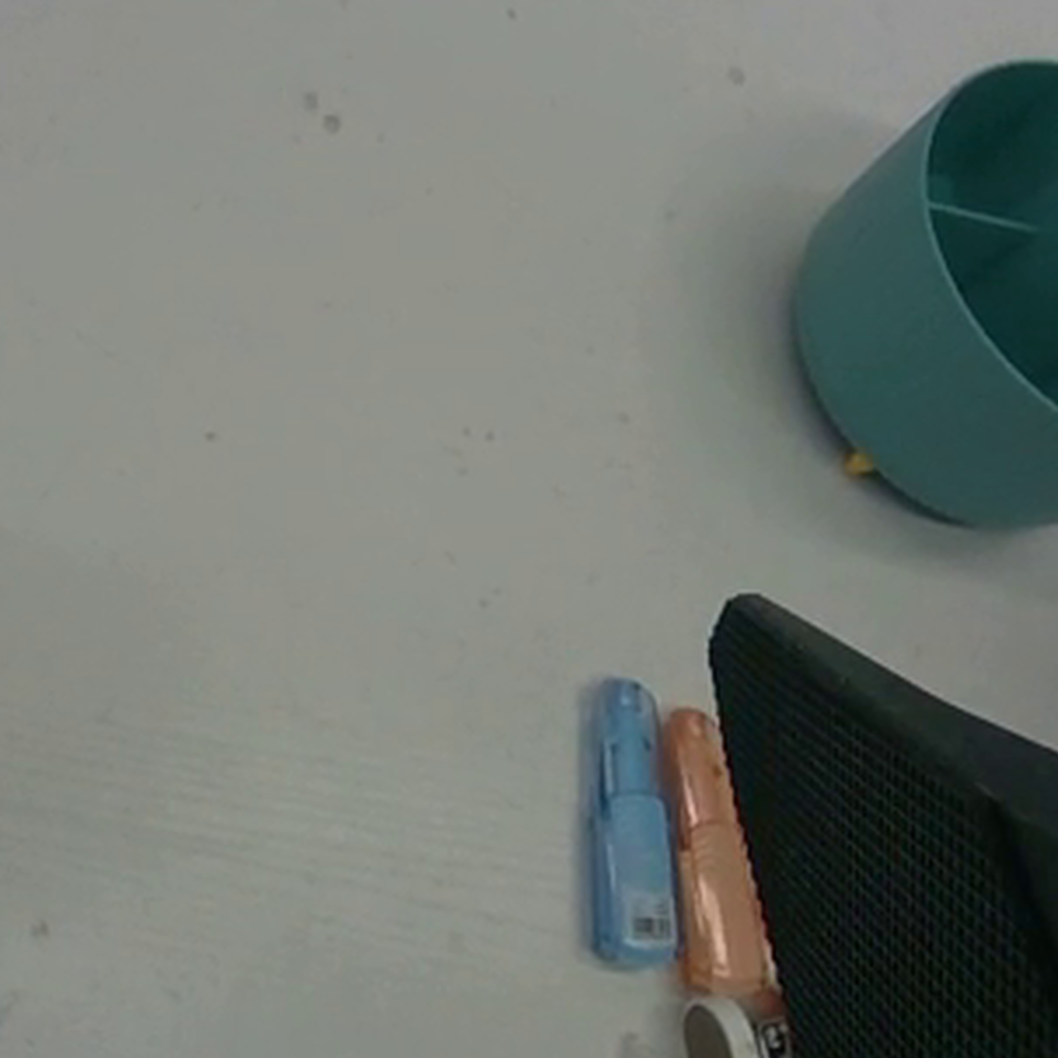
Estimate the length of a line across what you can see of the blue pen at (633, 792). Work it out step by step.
Physical size: about 8.3 cm
Opposite edges: (633, 682), (633, 965)
Apparent size = 965 - 682 = 283 px
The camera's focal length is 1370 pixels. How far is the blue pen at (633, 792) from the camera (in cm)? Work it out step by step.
Depth = focal length * physical size / apparent size = 1370 * 8.3 / 283 = 40.2 cm
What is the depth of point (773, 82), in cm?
55.8
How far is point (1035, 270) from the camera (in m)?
0.431
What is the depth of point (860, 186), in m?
0.465
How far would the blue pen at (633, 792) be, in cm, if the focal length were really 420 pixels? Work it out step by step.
Depth = focal length * physical size / apparent size = 420 * 8.3 / 283 = 12.3 cm
